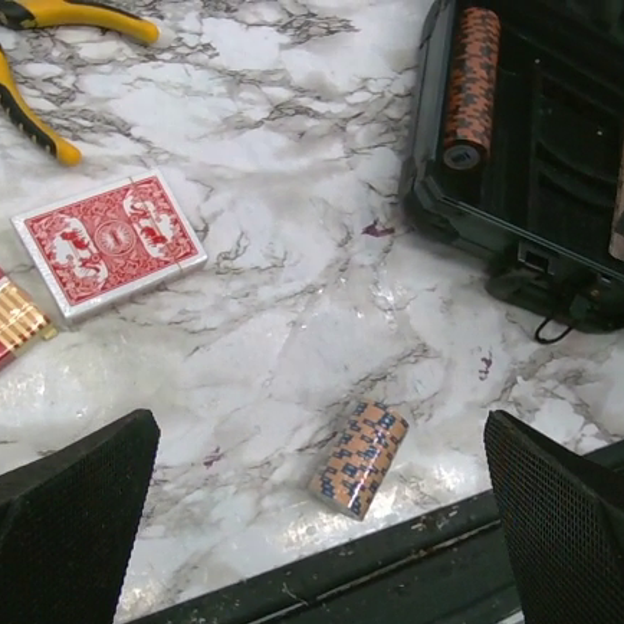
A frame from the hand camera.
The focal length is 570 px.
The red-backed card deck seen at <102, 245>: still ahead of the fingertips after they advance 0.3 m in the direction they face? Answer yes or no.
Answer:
no
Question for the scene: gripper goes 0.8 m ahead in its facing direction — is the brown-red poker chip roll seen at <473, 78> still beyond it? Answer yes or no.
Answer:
no
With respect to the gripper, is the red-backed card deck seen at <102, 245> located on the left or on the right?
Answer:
left
